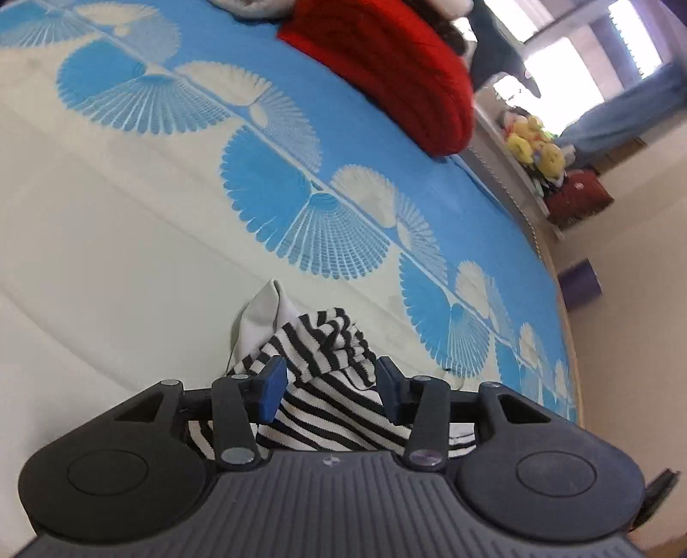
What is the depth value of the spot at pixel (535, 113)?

150.8cm

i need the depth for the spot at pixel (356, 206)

44.9cm

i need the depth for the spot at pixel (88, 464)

4.4cm

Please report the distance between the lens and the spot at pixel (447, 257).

57.7cm

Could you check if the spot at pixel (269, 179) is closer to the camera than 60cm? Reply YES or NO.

YES

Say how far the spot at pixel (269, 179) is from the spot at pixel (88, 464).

34.9cm

